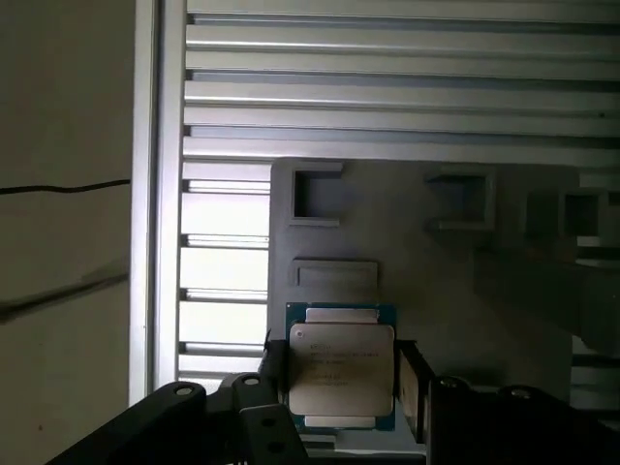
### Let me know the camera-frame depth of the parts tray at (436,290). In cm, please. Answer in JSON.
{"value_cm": 26.9}

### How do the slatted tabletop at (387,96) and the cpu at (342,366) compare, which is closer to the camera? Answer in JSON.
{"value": "cpu"}

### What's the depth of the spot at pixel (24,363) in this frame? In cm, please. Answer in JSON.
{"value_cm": 112.2}

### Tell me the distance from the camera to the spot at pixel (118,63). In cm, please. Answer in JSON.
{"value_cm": 108.7}

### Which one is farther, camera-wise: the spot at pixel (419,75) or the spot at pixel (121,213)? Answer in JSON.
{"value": "spot at pixel (121,213)"}

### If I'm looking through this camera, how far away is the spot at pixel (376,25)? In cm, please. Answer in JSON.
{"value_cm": 27.2}

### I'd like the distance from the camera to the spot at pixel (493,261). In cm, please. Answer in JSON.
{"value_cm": 23.8}

